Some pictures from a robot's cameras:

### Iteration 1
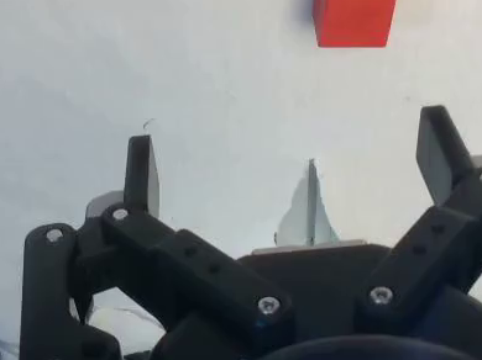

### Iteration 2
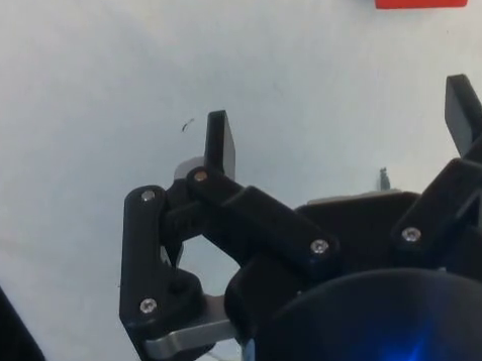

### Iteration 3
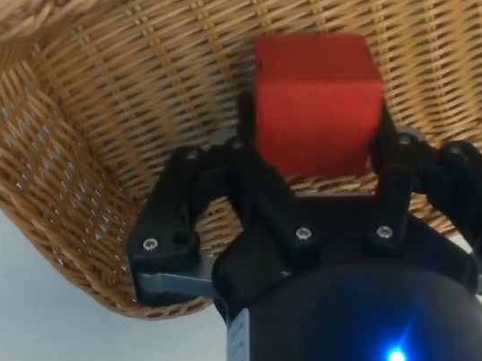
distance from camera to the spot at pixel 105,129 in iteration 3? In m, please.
0.285 metres

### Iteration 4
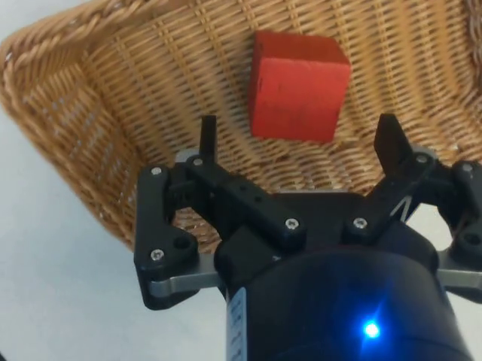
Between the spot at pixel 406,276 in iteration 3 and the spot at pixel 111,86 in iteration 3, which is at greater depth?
The spot at pixel 111,86 in iteration 3
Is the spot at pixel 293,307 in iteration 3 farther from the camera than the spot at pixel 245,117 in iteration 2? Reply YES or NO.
NO
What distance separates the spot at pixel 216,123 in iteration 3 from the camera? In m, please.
0.285 metres
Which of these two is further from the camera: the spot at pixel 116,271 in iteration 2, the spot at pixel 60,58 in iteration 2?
The spot at pixel 116,271 in iteration 2
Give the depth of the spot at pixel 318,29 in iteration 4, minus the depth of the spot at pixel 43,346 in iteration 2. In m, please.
-0.402 metres
